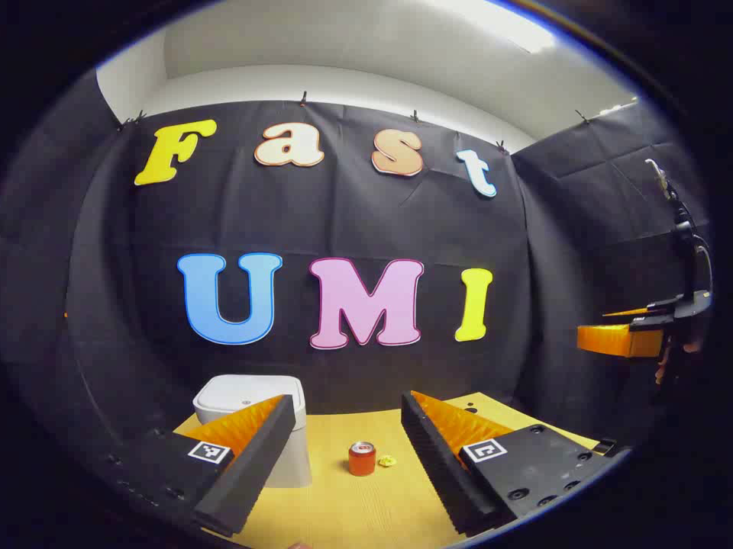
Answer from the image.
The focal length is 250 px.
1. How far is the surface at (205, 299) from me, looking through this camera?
611 millimeters.
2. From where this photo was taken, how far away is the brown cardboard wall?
Not found.
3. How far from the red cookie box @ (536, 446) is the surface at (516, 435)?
Can't see any red cookie box.
